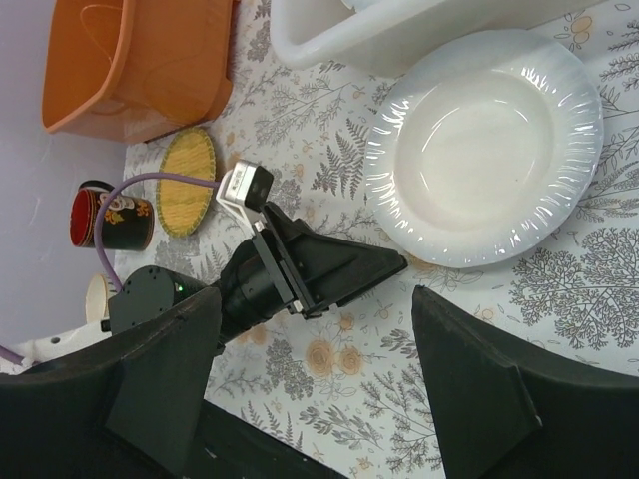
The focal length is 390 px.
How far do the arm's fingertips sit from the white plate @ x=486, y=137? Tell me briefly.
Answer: Approximately 24.1 centimetres.
